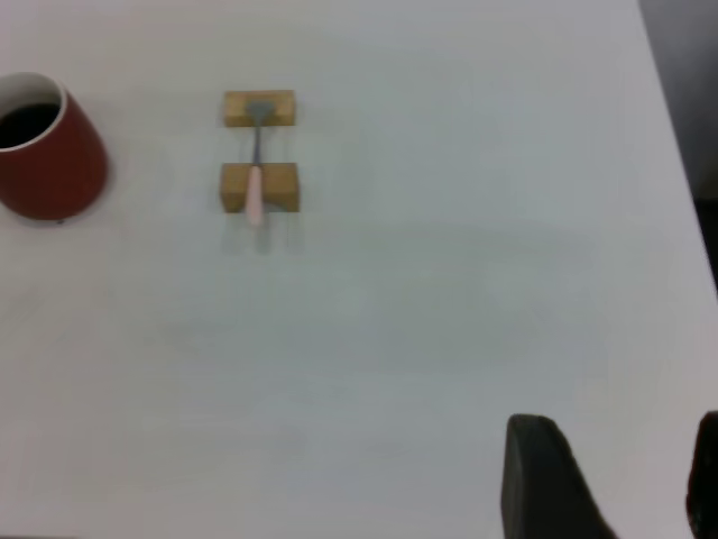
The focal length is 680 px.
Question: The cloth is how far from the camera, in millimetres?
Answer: no cloth visible

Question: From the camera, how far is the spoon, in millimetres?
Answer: ~560 mm

